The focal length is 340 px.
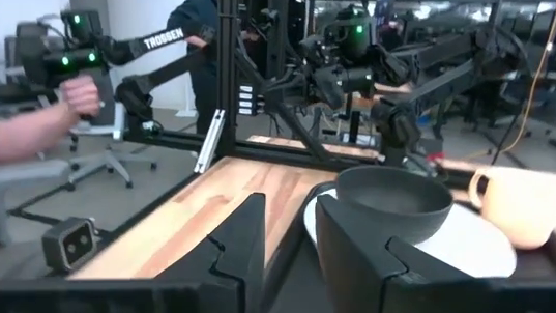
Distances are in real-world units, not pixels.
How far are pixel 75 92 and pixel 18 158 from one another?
0.170m

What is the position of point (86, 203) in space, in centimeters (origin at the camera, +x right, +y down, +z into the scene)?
(-134.4, 33.1, 230.9)

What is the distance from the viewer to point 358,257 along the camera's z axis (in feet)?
0.233

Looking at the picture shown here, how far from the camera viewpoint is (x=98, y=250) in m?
0.418

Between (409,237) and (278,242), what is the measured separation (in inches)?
6.63

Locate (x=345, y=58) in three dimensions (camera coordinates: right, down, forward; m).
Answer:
(0.118, -0.173, 0.598)

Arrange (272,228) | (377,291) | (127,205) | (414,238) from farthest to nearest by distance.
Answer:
(127,205) > (272,228) > (414,238) > (377,291)

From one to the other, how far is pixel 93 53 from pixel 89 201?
199.7 cm

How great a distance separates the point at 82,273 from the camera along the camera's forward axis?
37.9cm

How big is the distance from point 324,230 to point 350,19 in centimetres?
55.3

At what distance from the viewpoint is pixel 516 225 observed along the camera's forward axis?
0.457 m

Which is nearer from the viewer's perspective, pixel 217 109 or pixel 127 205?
pixel 217 109

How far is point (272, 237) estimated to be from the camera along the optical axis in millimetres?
472

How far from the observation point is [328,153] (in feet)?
2.397

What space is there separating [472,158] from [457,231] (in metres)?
3.459

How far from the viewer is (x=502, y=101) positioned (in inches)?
169.17

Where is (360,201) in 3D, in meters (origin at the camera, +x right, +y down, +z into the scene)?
(0.122, 0.066, 0.502)

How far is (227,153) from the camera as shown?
2.548 ft

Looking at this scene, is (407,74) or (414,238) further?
(407,74)

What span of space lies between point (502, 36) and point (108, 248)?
0.762 m

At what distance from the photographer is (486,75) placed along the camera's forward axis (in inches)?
26.40

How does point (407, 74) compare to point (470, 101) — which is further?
point (470, 101)

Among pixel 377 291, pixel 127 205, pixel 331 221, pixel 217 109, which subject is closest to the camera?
pixel 377 291
